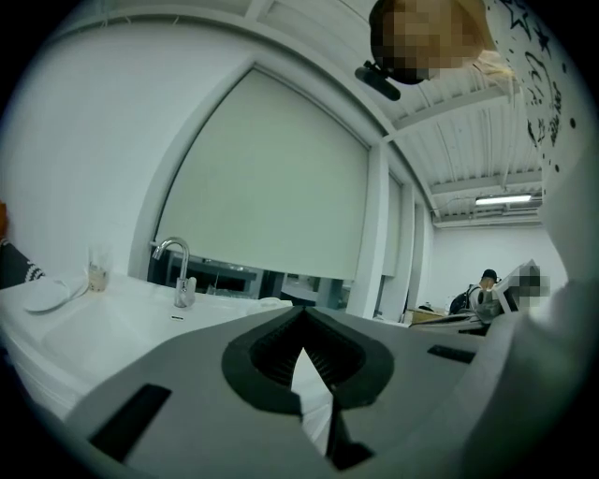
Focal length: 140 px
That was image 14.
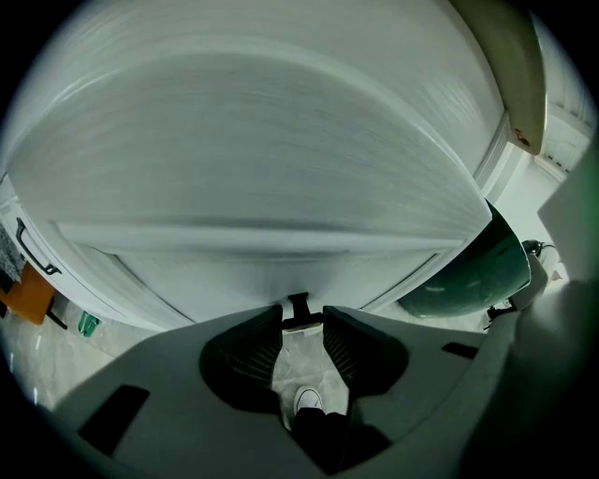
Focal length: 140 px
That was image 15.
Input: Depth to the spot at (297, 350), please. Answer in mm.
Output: Roughly 449 mm.
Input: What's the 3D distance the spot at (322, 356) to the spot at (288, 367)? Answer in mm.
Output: Roughly 137 mm.
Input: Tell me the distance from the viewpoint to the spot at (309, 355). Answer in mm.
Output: Roughly 447 mm.
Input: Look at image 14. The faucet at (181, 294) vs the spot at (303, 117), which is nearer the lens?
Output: The faucet at (181, 294).
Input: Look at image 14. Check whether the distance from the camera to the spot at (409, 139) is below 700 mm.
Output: No.
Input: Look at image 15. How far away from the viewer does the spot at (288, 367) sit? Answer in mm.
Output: Roughly 403 mm.
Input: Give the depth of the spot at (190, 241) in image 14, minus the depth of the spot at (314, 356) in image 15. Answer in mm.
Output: 167 mm.
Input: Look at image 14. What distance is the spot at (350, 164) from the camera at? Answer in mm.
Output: Roughly 1279 mm.
